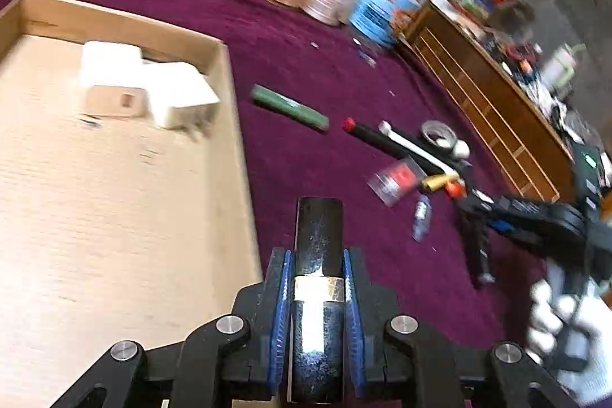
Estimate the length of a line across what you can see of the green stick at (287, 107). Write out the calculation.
Physical span ≈ 8.1 cm
Edge pixels: (250, 91), (328, 126)
Span in pixels = √((328 - 250)² + (126 - 91)²) = 85 px
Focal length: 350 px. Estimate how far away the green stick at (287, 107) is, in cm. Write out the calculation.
Depth = focal length · physical span / span in pixels = 350 · 8.1 / 85 = 33.4 cm
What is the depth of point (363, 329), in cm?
8.1
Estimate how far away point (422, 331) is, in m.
0.076
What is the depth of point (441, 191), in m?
0.395
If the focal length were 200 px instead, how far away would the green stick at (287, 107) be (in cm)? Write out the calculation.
Depth = focal length · physical span / span in pixels = 200 · 8.1 / 85 = 19.1 cm
